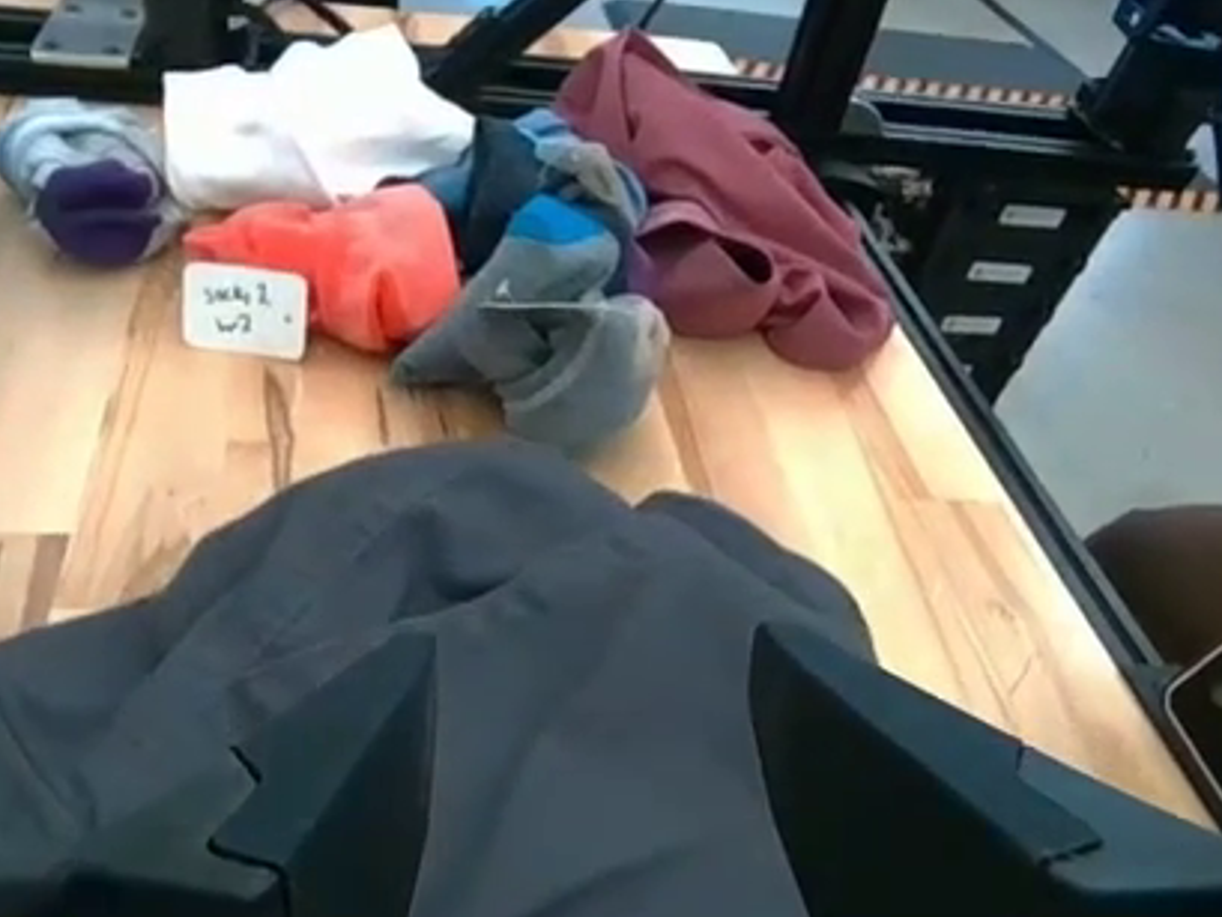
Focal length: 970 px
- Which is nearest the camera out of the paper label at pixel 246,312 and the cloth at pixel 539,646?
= cloth
